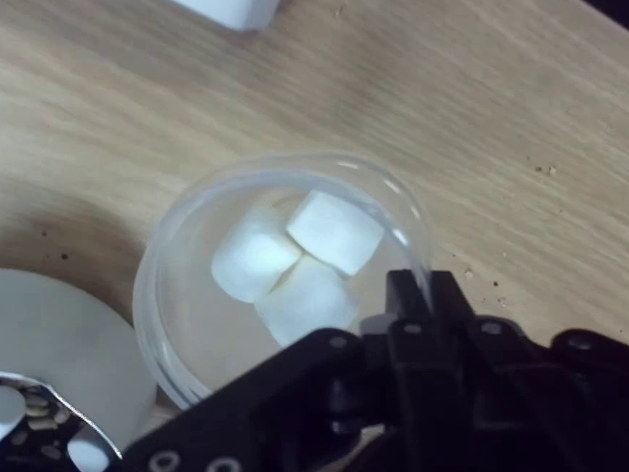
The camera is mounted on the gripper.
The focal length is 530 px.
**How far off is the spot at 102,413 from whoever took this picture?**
Around 10.2 inches.

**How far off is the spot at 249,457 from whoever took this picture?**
Around 3.4 inches.

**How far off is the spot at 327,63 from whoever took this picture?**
Around 9.8 inches.

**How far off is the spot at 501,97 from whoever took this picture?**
Around 10.3 inches.

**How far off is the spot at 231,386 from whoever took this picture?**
Around 4.1 inches.

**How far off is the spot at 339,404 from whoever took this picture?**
Around 4.7 inches.

